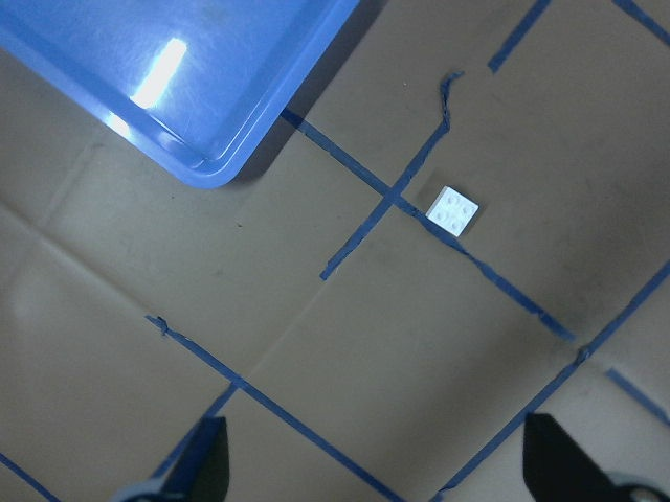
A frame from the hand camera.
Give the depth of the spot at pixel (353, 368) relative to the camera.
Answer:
48.5 cm
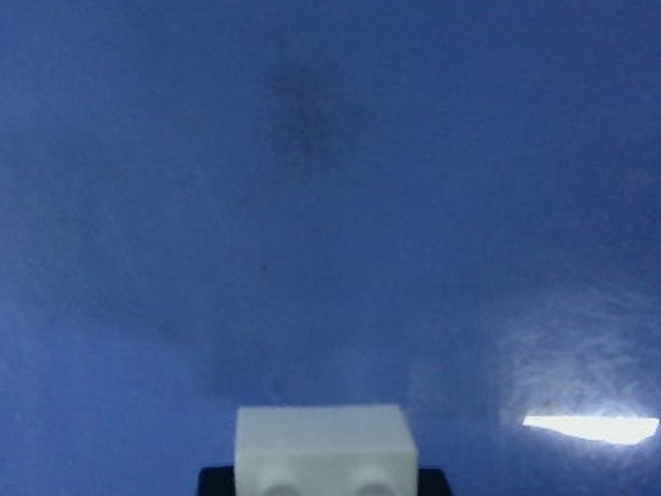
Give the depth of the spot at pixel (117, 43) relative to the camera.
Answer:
18.6 cm
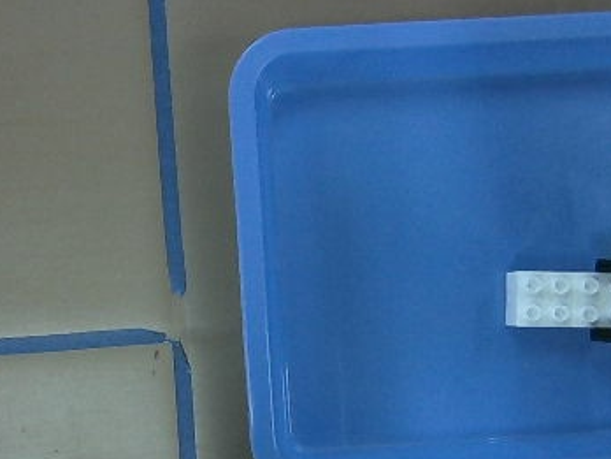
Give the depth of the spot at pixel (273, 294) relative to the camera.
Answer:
47.4 cm
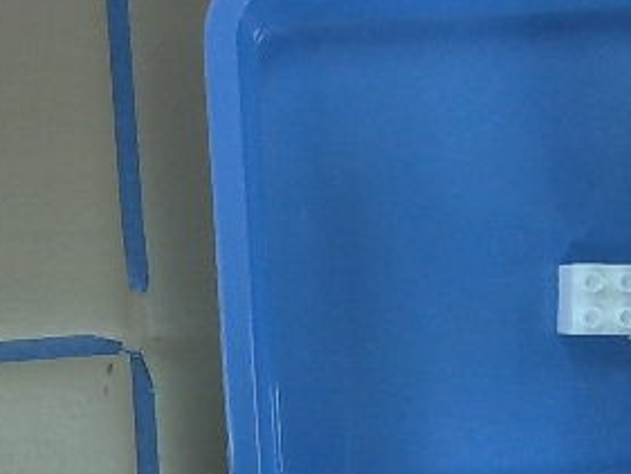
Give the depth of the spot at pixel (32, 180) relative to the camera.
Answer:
48.3 cm
